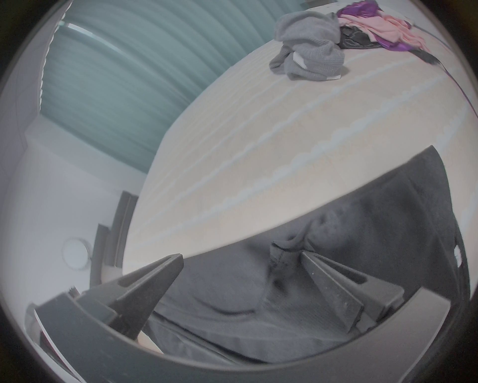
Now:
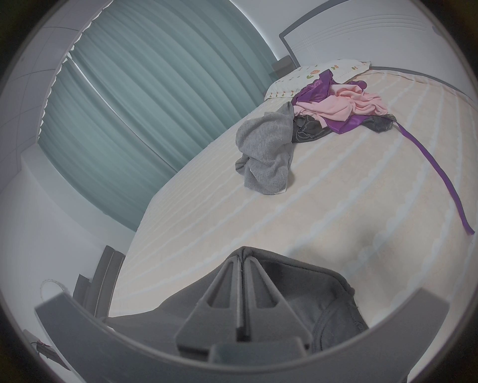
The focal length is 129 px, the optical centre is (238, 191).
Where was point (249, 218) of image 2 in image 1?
[296, 101]
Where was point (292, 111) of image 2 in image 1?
[336, 21]
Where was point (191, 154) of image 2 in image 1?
[207, 84]
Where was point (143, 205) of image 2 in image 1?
[156, 144]
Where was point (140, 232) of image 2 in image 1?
[154, 164]
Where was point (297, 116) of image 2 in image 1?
[343, 26]
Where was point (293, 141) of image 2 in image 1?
[340, 46]
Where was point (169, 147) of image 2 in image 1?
[182, 78]
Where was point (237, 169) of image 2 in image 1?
[273, 68]
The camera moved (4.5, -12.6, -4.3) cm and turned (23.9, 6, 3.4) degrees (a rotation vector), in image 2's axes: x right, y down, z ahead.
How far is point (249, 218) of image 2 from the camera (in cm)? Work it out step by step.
Same point in image 1: (296, 101)
Lens distortion: too large to triangulate
Estimated depth ≈ 27.5 cm
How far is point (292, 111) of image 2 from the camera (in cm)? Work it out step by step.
Same point in image 1: (336, 21)
Lens distortion: too large to triangulate
Estimated depth ≈ 34.2 cm
